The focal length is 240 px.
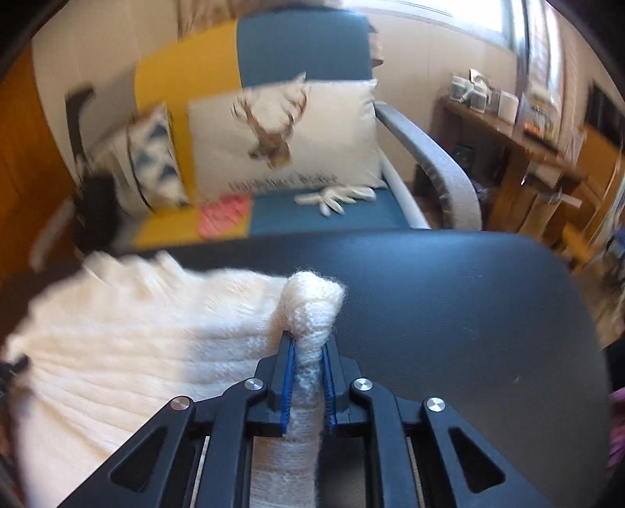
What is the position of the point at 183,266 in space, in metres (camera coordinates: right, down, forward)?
(-0.131, -0.004, 0.227)

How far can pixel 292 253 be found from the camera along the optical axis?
0.225 meters

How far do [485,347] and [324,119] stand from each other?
1.795 feet

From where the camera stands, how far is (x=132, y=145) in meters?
0.478

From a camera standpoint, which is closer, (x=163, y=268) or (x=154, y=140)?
(x=163, y=268)

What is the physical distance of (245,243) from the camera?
24.3 centimetres

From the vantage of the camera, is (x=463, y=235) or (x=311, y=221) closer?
(x=463, y=235)

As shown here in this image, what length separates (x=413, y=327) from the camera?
0.165m

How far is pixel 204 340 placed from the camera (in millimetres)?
169

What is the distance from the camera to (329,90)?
46.1 cm

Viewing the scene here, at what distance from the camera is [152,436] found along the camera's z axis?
0.156ft

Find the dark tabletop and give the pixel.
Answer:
[449,296]

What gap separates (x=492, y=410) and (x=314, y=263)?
0.196m

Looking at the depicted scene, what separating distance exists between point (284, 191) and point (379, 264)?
0.453 metres

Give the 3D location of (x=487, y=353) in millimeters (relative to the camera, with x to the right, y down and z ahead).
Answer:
(139, 65, 140)

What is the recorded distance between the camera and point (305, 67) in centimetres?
47.8

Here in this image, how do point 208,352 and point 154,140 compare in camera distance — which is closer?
point 208,352

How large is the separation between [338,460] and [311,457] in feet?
0.088
